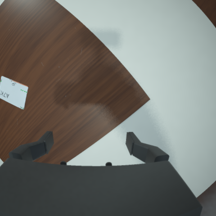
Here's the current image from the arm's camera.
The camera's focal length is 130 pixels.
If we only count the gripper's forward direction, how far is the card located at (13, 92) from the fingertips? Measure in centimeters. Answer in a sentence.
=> In the gripper's forward direction, the gap from the tips to the card located at (13, 92) measures 11.0 cm.
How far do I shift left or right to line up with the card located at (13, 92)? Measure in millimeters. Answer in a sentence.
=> To line the gripper up with the card located at (13, 92), it needs to move 175 mm left.
